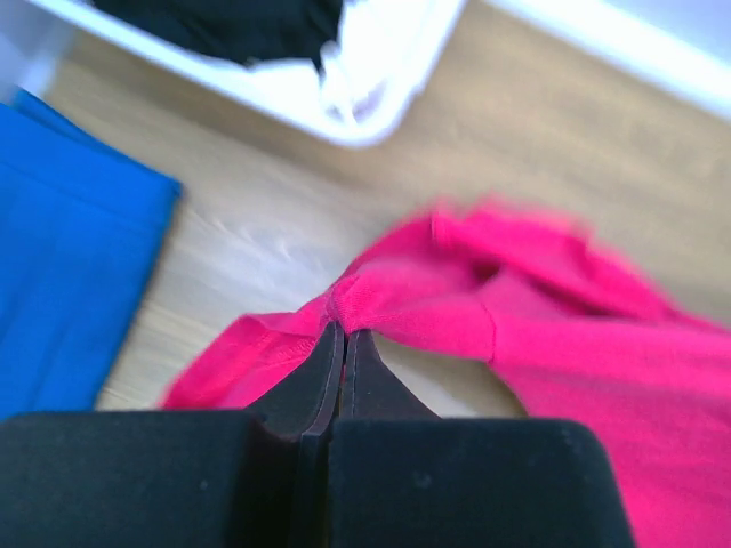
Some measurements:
Check if point 594,97 is closer to camera than point 117,250. True or false?
false
Check if point 447,54 is closer to camera than point 5,273. True or false?
false
Report the depth value at point 222,126. Report lengths in metres. Reply in plain English.
0.405 metres from the camera.
What distance separates point 182,106 from the camera (metres)? Reply in plain English.
Somewhere near 0.403 metres.
